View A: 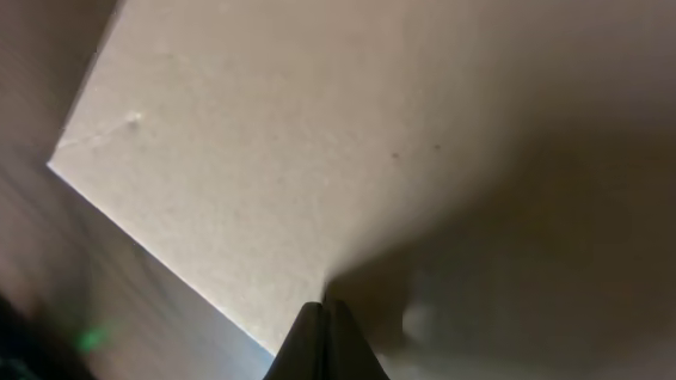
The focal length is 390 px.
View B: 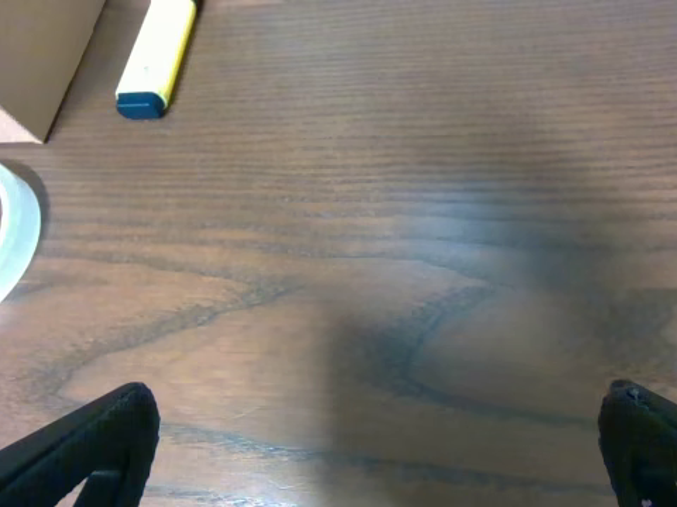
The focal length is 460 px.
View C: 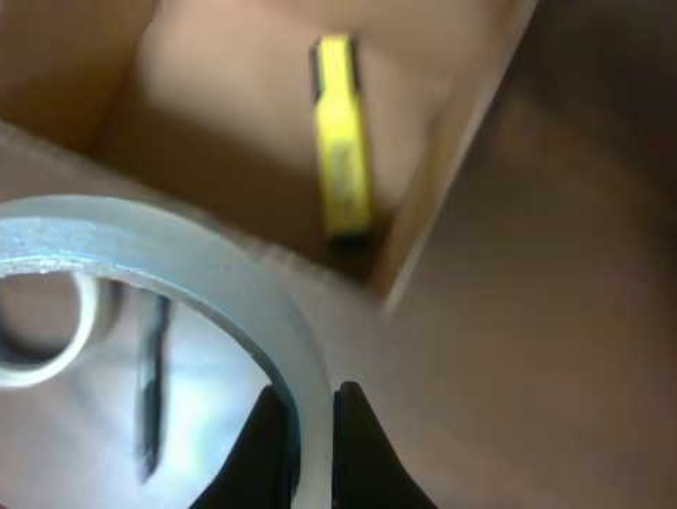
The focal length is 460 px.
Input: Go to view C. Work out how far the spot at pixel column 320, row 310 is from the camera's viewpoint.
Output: 26.7 centimetres
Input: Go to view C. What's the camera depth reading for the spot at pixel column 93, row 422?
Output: 26.5 centimetres
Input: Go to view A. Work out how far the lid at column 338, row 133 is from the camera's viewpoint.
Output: 8.9 centimetres
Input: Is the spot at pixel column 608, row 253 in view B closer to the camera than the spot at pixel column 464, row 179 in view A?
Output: nope
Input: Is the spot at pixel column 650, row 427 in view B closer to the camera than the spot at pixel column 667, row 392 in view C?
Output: yep
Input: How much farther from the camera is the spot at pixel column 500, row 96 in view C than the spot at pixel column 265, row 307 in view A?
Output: 16.5 centimetres
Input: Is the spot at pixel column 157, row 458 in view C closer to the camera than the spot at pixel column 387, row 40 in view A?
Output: nope
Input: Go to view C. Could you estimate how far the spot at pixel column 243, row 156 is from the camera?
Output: 26.4 centimetres
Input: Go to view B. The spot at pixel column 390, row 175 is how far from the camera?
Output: 21.1 centimetres
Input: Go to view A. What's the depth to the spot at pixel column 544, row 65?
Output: 7.6 centimetres
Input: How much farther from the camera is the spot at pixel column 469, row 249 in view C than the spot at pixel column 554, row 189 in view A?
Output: 18.9 centimetres
